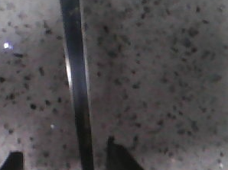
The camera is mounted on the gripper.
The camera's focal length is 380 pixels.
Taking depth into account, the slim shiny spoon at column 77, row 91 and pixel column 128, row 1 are 1.4 in apart.
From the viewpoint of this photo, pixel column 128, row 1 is 5.1 in away.
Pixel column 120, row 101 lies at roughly 5.4 in from the camera.
